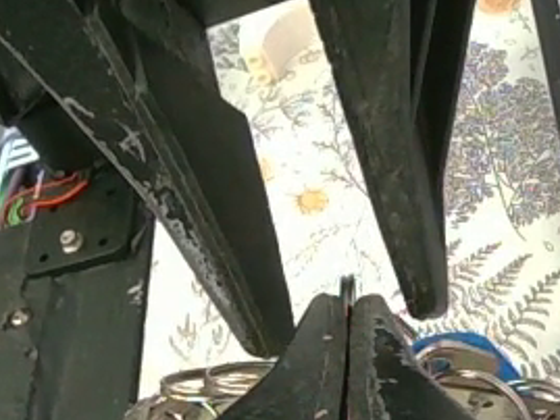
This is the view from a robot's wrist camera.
- Estimate the distance between the camera and the point at <334, 48>. Give it in millimetres. A rough figure will do. Just the number.
= 147
- Depth to the point at <394, 215>, please. Give it in millimetres. A rough figure will do. Just the number.
= 157
- Estimate depth: the point at <519, 17>. Give it in millimetres. A rough figure will do. Just the number.
= 550
